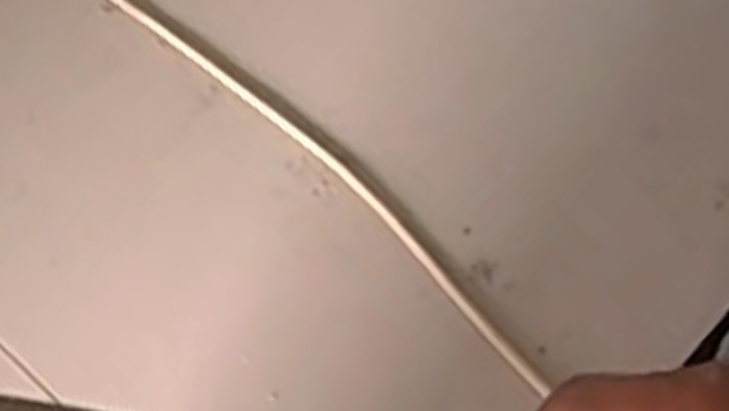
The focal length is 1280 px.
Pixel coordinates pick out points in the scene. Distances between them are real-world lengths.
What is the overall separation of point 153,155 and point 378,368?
0.734 ft

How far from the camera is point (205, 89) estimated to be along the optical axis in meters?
0.938

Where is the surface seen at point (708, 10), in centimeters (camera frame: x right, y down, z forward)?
(26.5, -15.0, 96.1)

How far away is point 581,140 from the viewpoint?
88.8 centimetres

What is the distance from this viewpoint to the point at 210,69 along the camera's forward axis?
95.2 centimetres

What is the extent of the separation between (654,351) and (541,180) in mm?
145

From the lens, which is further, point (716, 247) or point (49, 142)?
point (49, 142)

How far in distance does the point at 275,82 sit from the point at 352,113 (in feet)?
0.217

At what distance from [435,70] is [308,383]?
0.807 ft

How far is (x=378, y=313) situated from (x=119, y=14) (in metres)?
0.323

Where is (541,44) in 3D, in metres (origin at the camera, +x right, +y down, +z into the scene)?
(0.134, -0.122, 0.955)

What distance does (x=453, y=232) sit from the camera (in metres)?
0.861

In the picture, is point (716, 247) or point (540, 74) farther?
point (540, 74)

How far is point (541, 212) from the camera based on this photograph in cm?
86.0

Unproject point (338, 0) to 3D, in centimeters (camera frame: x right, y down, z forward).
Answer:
(-2.0, -15.6, 96.9)

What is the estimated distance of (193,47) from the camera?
3.167 feet

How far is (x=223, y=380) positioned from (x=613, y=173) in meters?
0.296

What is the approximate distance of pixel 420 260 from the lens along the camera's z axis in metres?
0.850

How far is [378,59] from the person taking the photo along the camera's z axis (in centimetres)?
93.6

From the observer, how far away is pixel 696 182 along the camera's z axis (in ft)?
2.825

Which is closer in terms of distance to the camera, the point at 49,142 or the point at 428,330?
the point at 428,330
